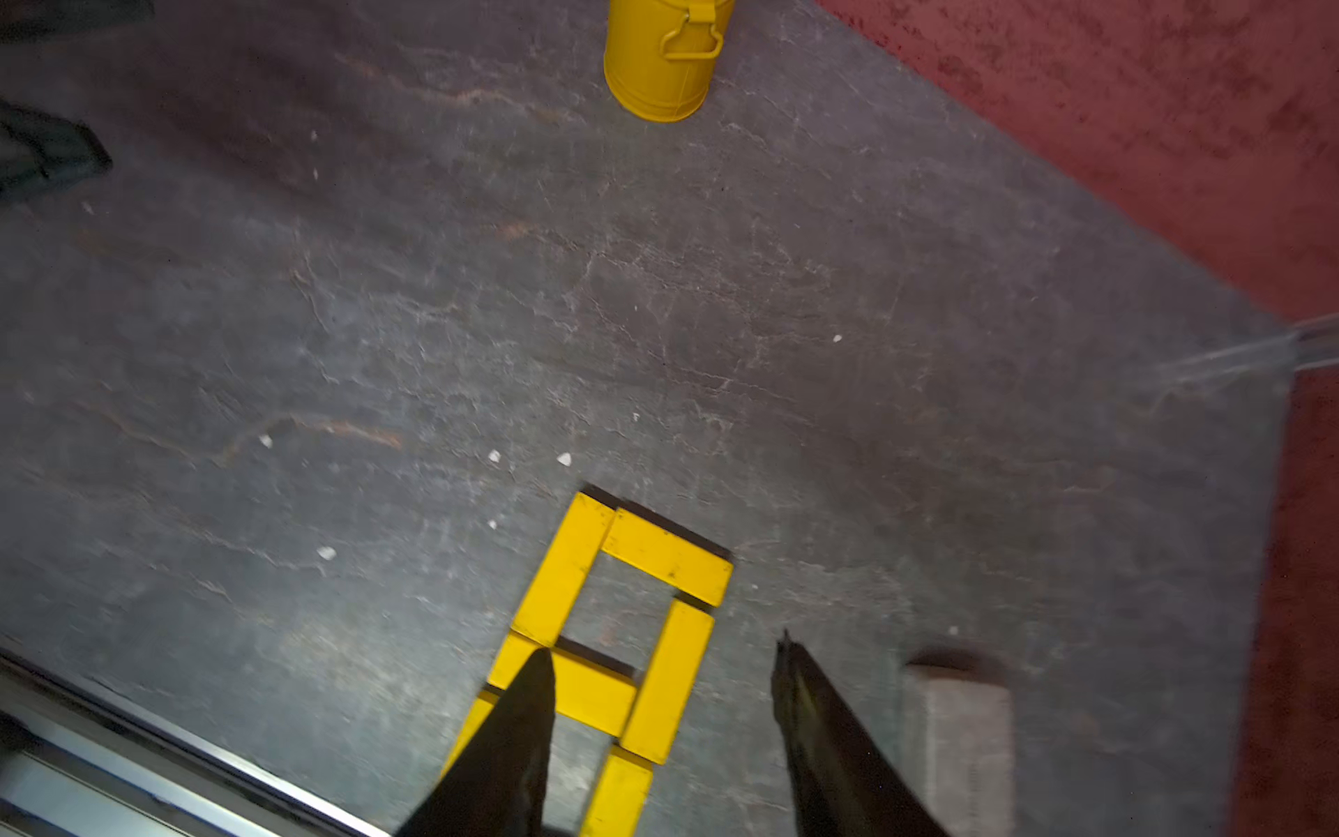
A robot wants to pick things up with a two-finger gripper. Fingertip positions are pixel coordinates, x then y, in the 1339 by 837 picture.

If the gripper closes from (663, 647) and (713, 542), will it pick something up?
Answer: No

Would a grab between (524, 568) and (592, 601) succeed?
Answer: Yes

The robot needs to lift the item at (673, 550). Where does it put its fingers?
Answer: [[539, 511], [596, 613]]

